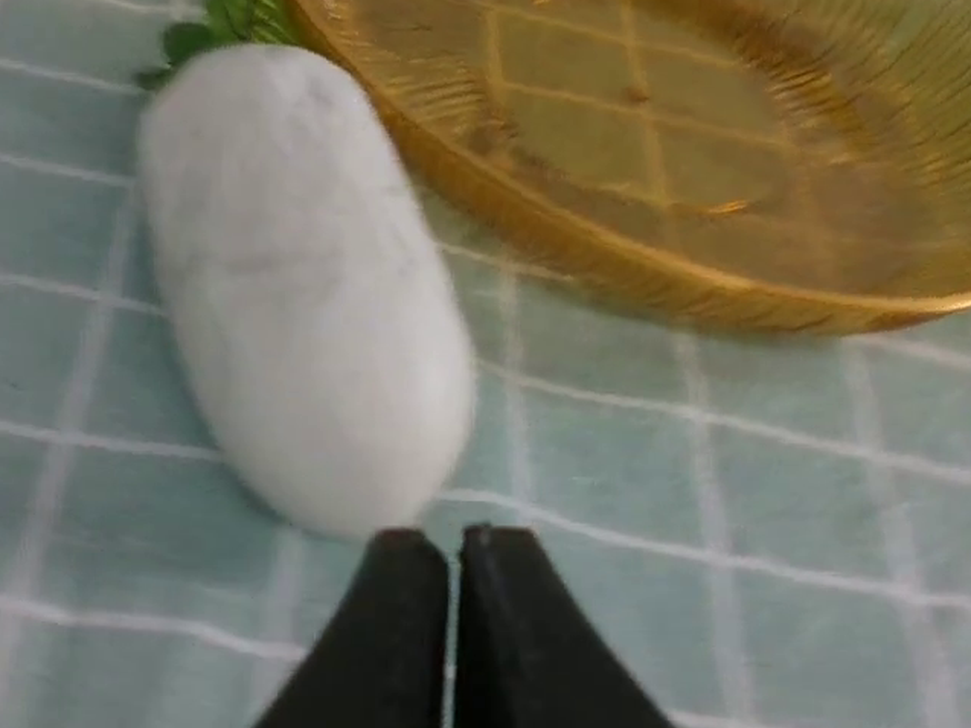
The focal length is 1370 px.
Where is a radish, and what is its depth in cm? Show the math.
Location: (298, 264)
Edge pixels: (174, 330), (436, 245)
Span in the image = sqrt((436 - 174)^2 + (330 - 245)^2) = 275 px
Real span: about 5.3 cm
Distance = focal length * real span / span in the image = 1370 * 5.3 / 275 = 26.4 cm
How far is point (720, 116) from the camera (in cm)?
41.9
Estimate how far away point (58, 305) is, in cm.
28.8
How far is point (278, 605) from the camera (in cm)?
25.1
